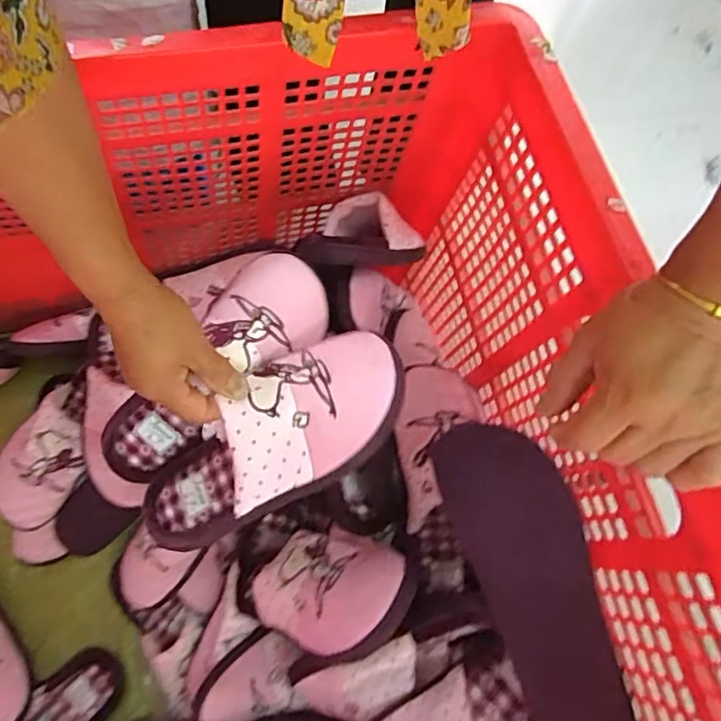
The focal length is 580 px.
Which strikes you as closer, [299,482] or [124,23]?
[299,482]

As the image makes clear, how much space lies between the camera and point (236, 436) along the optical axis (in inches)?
17.09

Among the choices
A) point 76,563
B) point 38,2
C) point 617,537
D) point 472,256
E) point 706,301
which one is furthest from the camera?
point 76,563

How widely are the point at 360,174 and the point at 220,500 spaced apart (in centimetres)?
37.2

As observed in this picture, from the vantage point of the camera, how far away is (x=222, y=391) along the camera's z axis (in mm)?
433

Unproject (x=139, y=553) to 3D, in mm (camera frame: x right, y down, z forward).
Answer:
(-260, 219, 673)

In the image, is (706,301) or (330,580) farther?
(330,580)

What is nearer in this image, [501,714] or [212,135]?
[212,135]

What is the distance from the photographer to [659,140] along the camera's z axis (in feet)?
3.907

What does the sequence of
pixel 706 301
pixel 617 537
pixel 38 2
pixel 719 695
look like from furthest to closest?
pixel 617 537
pixel 719 695
pixel 706 301
pixel 38 2

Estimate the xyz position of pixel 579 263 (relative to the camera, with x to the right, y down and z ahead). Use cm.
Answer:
(15.7, -7.5, 45.2)

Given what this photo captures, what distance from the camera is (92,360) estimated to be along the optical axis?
2.246 feet

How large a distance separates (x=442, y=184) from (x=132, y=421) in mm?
420

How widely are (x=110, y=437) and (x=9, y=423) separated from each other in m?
0.394

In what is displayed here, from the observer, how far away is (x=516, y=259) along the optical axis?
53.6cm

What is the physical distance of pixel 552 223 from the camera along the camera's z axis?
47.4cm

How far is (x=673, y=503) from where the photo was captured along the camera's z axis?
0.416 meters

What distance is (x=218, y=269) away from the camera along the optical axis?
70.0cm

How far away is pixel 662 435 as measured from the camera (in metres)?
0.365

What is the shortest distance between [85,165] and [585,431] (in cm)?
34.5

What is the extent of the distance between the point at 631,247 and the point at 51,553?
28.20 inches

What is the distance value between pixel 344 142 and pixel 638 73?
1.429 meters

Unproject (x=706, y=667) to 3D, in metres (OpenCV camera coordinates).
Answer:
(0.206, 0.183, 0.424)
